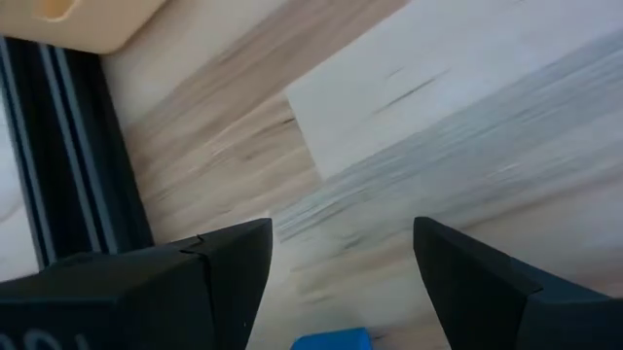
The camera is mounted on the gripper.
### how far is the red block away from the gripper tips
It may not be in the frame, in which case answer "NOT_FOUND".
NOT_FOUND

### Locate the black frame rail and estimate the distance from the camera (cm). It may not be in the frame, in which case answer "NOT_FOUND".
58,155, 17.6 centimetres

